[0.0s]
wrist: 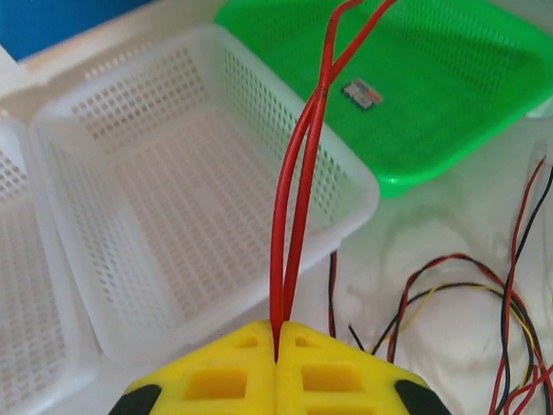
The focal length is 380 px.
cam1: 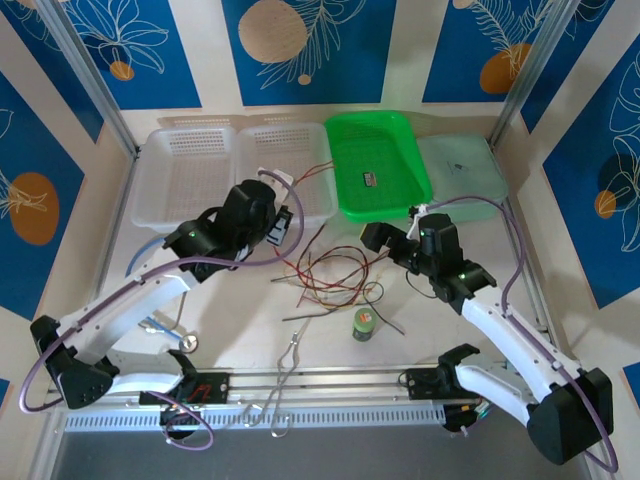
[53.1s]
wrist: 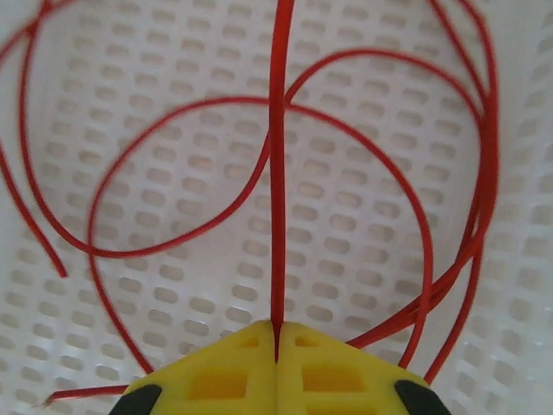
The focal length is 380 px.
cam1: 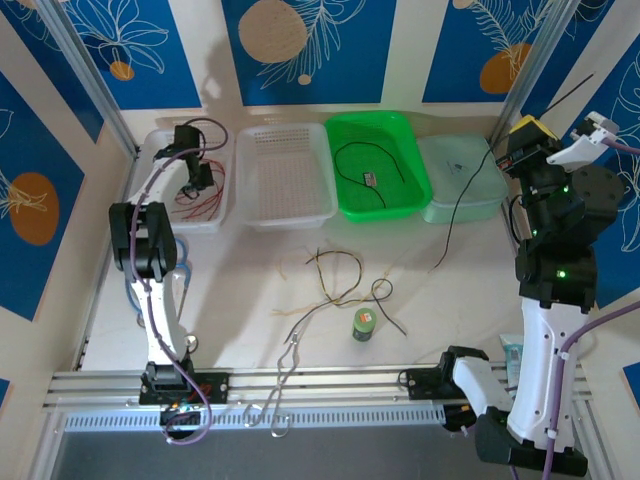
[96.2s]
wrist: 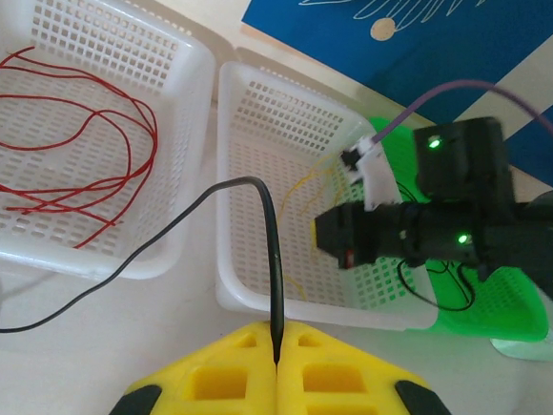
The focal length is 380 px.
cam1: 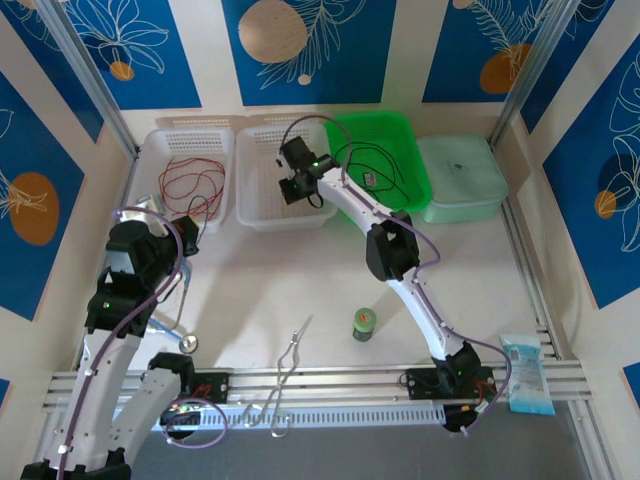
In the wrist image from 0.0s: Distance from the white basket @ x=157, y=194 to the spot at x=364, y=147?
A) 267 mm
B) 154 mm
A)

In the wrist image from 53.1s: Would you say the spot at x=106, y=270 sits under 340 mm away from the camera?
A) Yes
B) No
A)

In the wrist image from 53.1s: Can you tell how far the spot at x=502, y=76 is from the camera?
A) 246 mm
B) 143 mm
B)

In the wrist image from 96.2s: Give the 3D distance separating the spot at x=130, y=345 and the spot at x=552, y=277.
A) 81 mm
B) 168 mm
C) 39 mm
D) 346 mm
D)

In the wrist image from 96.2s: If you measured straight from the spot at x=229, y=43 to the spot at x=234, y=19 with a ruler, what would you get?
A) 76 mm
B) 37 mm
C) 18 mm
B)

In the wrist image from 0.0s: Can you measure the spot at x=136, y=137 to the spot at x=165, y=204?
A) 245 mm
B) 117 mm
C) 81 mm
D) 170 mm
B)

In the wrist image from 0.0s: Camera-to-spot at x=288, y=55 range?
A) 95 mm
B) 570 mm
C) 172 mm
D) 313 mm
B)

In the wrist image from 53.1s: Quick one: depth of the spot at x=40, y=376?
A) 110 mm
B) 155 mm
B)

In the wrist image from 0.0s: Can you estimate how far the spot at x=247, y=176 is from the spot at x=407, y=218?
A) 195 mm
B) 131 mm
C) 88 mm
A)

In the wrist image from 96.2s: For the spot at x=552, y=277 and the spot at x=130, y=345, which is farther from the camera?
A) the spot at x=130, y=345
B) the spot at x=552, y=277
A)

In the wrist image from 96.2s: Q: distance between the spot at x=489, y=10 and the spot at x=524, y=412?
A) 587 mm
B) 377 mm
A)

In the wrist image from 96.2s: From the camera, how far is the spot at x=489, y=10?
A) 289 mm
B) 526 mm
B)

